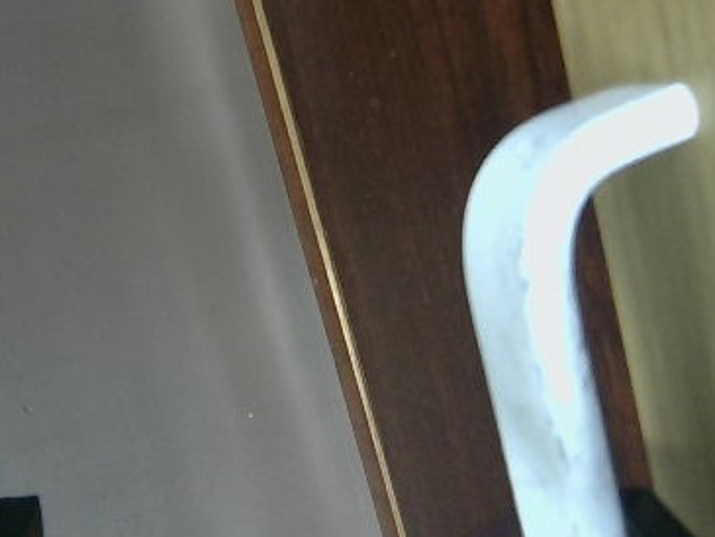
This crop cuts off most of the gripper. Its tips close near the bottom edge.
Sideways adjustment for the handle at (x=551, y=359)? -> right 1.2 in
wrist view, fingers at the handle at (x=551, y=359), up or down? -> up
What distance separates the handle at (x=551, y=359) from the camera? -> 4.9 in
